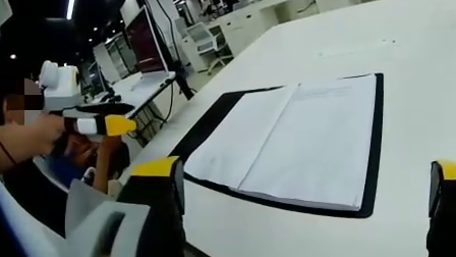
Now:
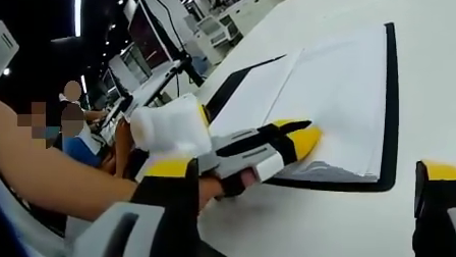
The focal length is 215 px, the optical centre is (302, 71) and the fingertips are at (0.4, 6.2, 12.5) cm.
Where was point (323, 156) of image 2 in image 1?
[311, 186]
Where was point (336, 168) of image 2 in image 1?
[322, 197]
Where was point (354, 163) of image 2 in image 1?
[340, 195]
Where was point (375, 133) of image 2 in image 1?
[359, 170]
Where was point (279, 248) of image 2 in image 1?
[262, 252]
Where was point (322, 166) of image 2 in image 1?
[310, 195]
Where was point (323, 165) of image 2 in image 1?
[311, 194]
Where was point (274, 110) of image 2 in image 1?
[269, 142]
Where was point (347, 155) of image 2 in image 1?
[333, 188]
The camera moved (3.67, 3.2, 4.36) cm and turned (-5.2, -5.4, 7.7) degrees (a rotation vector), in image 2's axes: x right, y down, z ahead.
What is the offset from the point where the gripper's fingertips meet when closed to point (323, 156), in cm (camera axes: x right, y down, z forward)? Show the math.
Same point in image 1: (311, 186)
Lens distortion: too large to triangulate
Depth by eye: about 21.9 cm
Right of the camera: about 2.2 cm
Down from the camera: about 9.1 cm
From the fingertips = (right, down, depth) - fingertips = (2.2, 9.1, 21.9) - (0.4, 6.2, 12.5) = (1.8, 2.9, 9.4) cm
Would closing now pinch that exact spot? no
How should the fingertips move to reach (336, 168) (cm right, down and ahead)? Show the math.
Same point in image 1: (322, 197)
Lens distortion: too large to triangulate
Depth by eye: about 19.7 cm
Right of the camera: about 3.4 cm
Down from the camera: about 9.7 cm
From the fingertips = (right, down, depth) - fingertips = (3.4, 9.7, 19.7) - (0.4, 6.2, 12.5) = (3.0, 3.5, 7.2) cm
Would closing now pinch that exact spot? no
